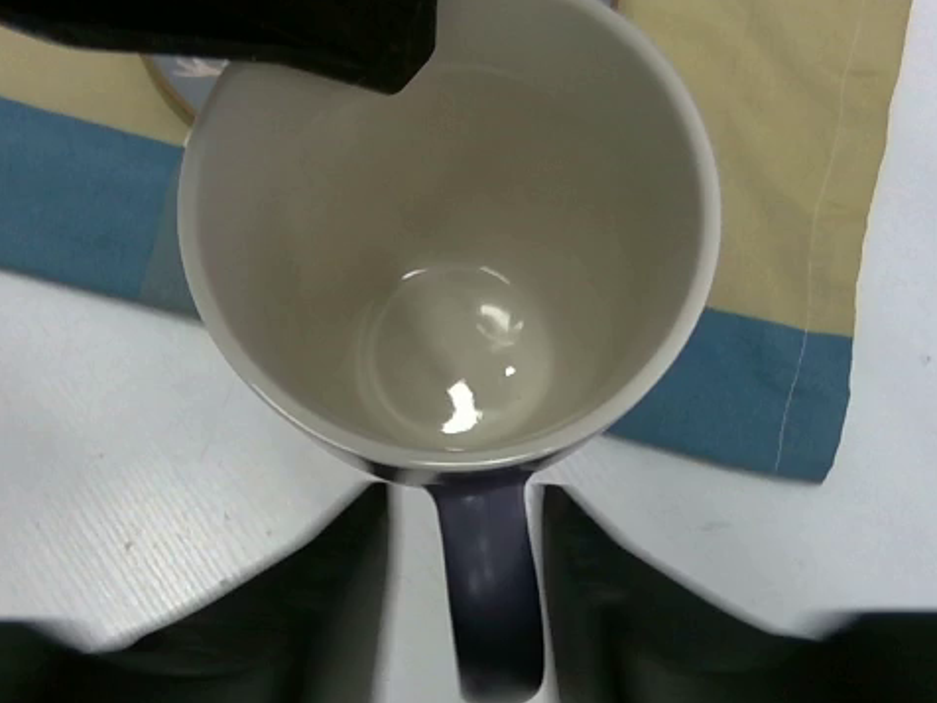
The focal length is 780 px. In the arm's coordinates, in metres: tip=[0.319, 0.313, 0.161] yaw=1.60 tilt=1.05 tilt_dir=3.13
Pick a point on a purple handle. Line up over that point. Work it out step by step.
Purple handle: pixel (493, 583)
Going straight down, the gripper lands at: (462, 497)
Error right in the picture ≈ 0.003 m
Error up in the picture ≈ -0.014 m
Picture right, in the arm's axes = (cos(yaw), sin(yaw)) = (cos(1.60), sin(1.60)) = (-0.029, 1.000)
Picture up, in the arm's axes = (-sin(yaw), cos(yaw)) = (-1.000, -0.029)
Move = error right × picture right + error up × picture up = 0.003 × (-0.029, 1.000) + (-0.014) × (-1.000, -0.029) = (0.014, 0.003) m
Goal = tip + move = (0.319, 0.313) + (0.014, 0.003) = (0.333, 0.316) m
Distance to move = √(0.014² + 0.003²) = 0.014 m
Lined up before moving (within 0.02 m)? 0.014 < 0.02, so yes
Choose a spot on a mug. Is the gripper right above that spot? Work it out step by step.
Mug: pixel (453, 268)
Going straight down, the gripper lands at: (462, 497)
Error right in the picture ≈ -0.001 m
Error up in the picture ≈ 0.049 m
Picture right, in the arm's axes = (cos(yaw), sin(yaw)) = (cos(1.60), sin(1.60)) = (-0.029, 1.000)
Picture up, in the arm's axes = (-sin(yaw), cos(yaw)) = (-1.000, -0.029)
Move = error right × picture right + error up × picture up = -0.001 × (-0.029, 1.000) + 0.049 × (-1.000, -0.029) = (-0.049, -0.002) m
Goal = tip + move = (0.319, 0.313) + (-0.049, -0.002) = (0.270, 0.311) m
Distance to move = √((-0.049)² + (-0.002)²) = 0.049 m
Lined up (within 0.02 m)? 0.049 ≥ 0.02, so no
